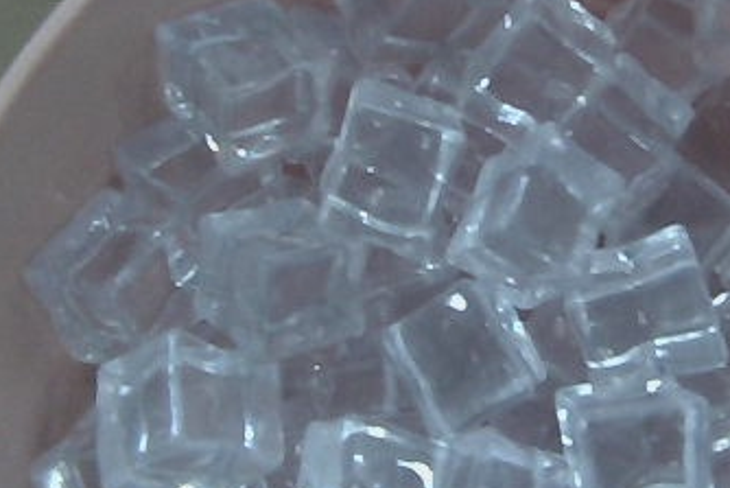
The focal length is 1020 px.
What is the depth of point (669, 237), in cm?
18.3
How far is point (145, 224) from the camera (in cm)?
17.5
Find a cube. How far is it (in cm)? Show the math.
Position in the image: (637, 440)
Endpoints: (568, 461), (709, 443)
Apparent size = √((709 − 568)² + (461 − 443)²) = 142 px
True size ≈ 2.5 cm
Distance = focal length × true size / apparent size = 1020 × 2.5 / 142 = 18.0 cm
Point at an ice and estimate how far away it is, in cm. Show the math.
Position in the image: (189, 430)
Endpoints: (97, 419), (278, 419)
Apparent size = 278 − 97 = 181 px
True size ≈ 2.9 cm
Distance = focal length × true size / apparent size = 1020 × 2.9 / 181 = 16.3 cm
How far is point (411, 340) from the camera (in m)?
0.179
